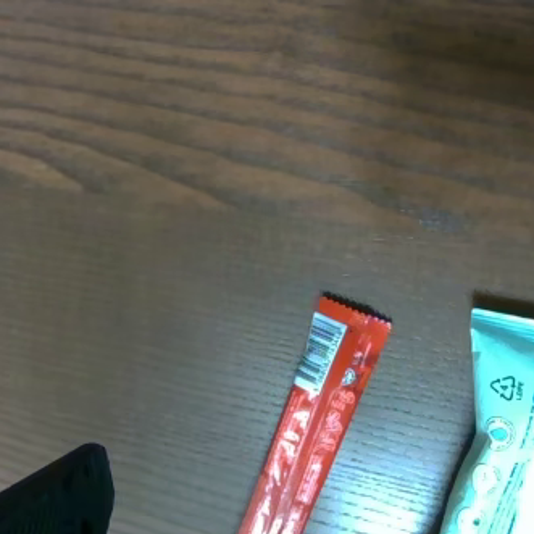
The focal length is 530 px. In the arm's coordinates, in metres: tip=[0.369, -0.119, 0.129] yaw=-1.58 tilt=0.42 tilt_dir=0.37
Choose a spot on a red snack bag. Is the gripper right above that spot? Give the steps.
Red snack bag: pixel (349, 329)
Where the gripper would land: (370, 349)
Offset right in the picture ≈ -0.009 m
Offset up in the picture ≈ 0.008 m
Picture right, in the arm's axes = (cos(yaw), sin(yaw)) = (cos(-1.58), sin(-1.58)) = (-0.009, -1.000)
Picture up, in the arm's axes = (-sin(yaw), cos(yaw)) = (1.000, -0.009)
Move = offset right × picture right + offset up × picture up = -0.009 × (-0.009, -1.000) + 0.008 × (1.000, -0.009) = (0.008, 0.009) m
New position = tip + move = (0.369, -0.119) + (0.008, 0.009) = (0.377, -0.110) m
Length of the move = √(0.008² + 0.009²) = 0.012 m
Lined up (within 0.02 m)? 0.012 < 0.02, so yes
